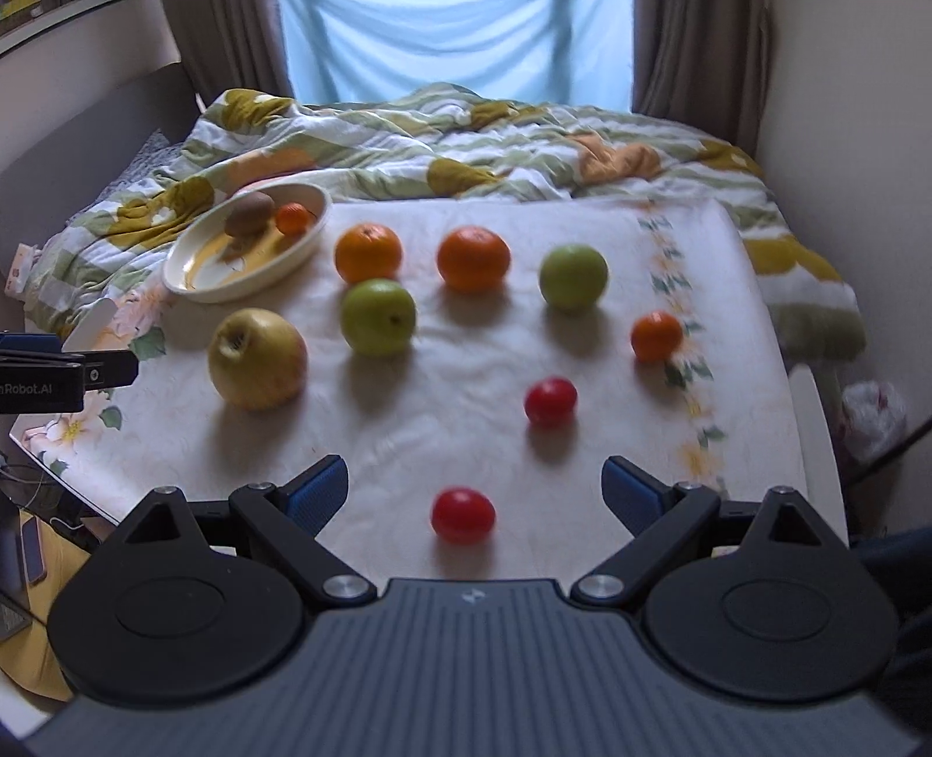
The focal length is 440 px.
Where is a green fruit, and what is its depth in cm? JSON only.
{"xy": [574, 272], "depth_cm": 29.6}
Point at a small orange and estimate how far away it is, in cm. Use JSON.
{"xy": [658, 332], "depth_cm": 26.6}
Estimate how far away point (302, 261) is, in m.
0.389
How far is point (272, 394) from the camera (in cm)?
26.0
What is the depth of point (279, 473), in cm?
24.7
